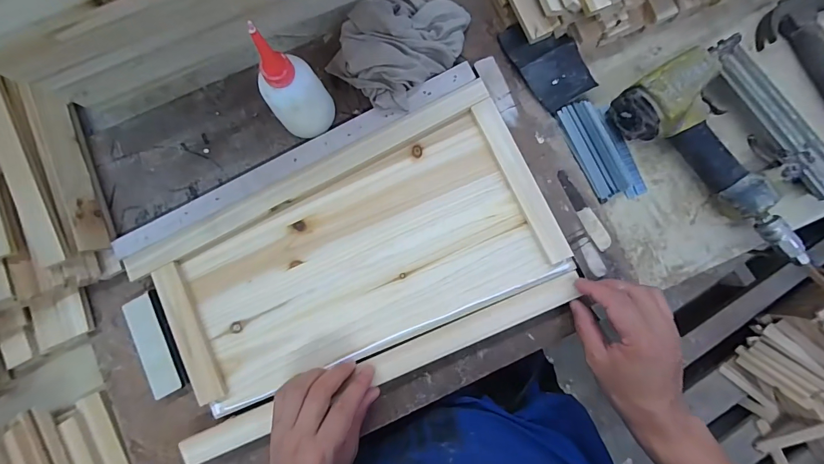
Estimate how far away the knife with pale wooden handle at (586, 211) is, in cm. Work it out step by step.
Edges: (557, 173), (608, 248)
Actual span ≈ 10.6 cm
Span in pixels = √((608 - 557)² + (248 - 173)²) = 91 px
Focal length ≈ 370 px
Depth = focal length · actual span / span in pixels = 370 · 10.6 / 91 = 43.1 cm
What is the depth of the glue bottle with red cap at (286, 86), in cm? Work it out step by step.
Edges: (247, 22), (326, 131)
Actual span ≈ 13.6 cm
Span in pixels = √((326 - 247)² + (131 - 22)²) = 135 px
Depth = focal length · actual span / span in pixels = 370 · 13.6 / 135 = 37.3 cm
